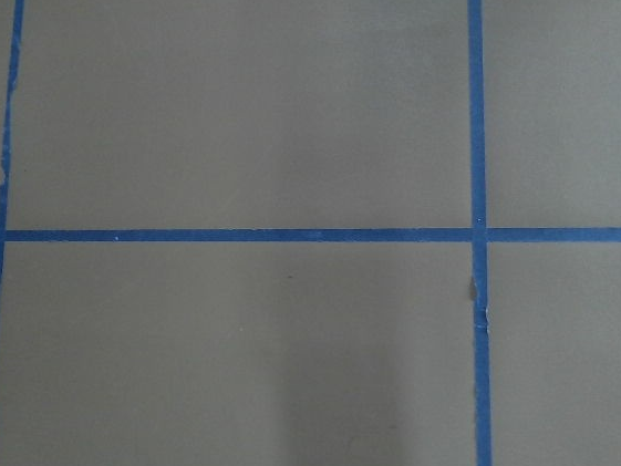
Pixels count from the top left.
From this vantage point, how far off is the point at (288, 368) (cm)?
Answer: Close to 39.1 cm.
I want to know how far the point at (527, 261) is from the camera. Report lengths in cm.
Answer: Close to 36.5 cm.
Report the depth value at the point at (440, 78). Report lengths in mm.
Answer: It's about 387 mm away.
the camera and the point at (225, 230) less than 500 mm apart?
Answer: Yes
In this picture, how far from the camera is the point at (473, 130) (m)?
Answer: It's about 0.379 m away.
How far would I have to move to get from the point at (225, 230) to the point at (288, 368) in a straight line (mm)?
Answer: Around 118 mm, point to point.
